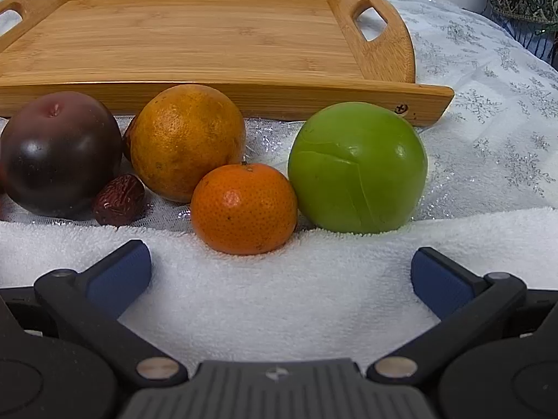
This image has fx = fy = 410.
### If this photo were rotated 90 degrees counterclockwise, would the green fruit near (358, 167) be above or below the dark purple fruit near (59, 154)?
above

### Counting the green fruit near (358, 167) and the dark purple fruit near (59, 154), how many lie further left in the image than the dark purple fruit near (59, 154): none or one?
none

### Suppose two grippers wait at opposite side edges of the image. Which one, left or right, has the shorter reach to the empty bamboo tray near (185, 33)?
left

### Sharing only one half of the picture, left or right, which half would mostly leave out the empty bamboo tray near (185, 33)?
right

